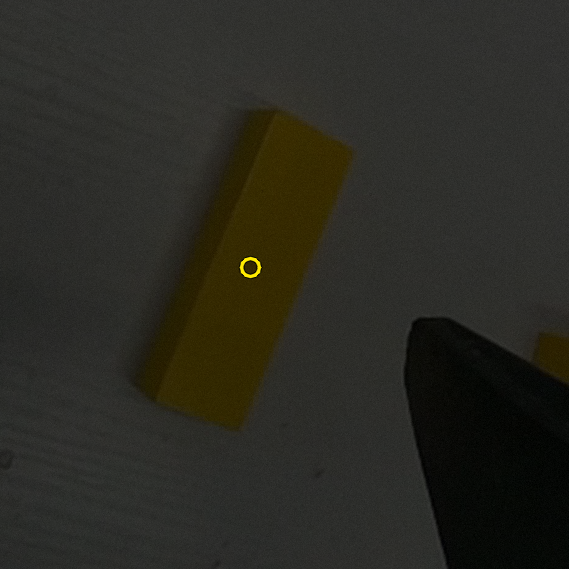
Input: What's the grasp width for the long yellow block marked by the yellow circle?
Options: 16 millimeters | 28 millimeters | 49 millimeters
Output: 28 millimeters
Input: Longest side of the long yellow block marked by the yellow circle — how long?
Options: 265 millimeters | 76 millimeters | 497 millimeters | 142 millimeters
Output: 76 millimeters
